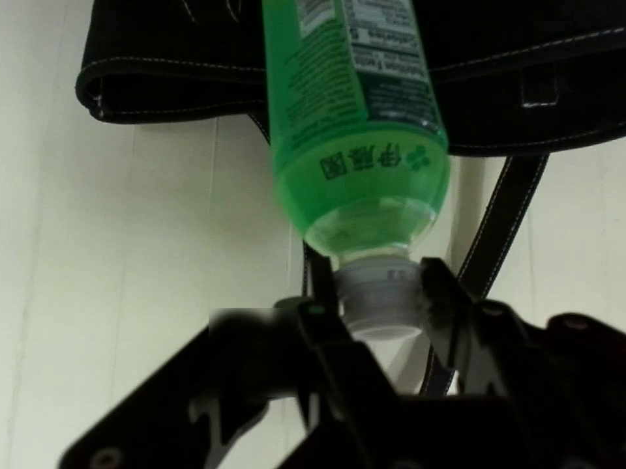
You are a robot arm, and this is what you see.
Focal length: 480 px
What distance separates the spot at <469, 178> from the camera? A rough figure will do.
Looks like 51 cm.
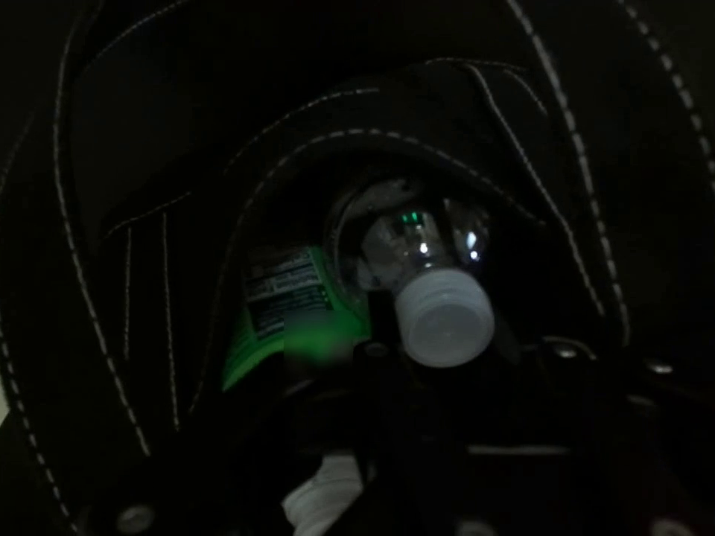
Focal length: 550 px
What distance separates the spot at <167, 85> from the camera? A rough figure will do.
Looks like 34 cm.
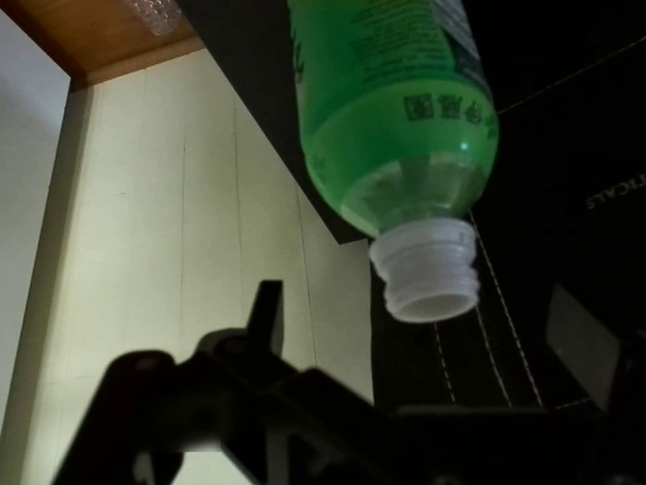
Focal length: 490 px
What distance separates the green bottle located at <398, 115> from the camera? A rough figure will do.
Looks like 14 cm.
